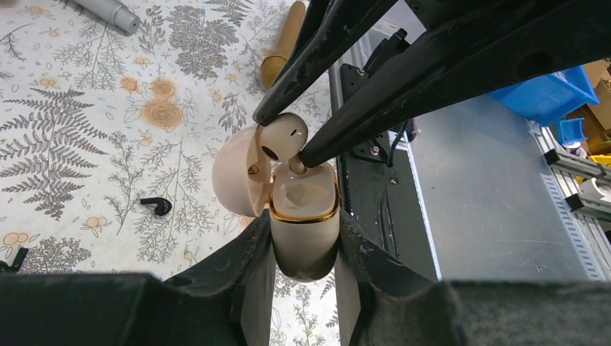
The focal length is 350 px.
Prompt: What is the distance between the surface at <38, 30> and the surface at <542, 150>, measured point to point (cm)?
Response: 92.0

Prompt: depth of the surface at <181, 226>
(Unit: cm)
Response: 36.0

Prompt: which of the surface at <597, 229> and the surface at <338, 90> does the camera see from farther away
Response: surface at <597, 229>

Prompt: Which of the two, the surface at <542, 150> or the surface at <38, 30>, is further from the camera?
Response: surface at <542, 150>

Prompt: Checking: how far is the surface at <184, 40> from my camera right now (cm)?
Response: 50.1

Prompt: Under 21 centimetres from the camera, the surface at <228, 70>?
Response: no

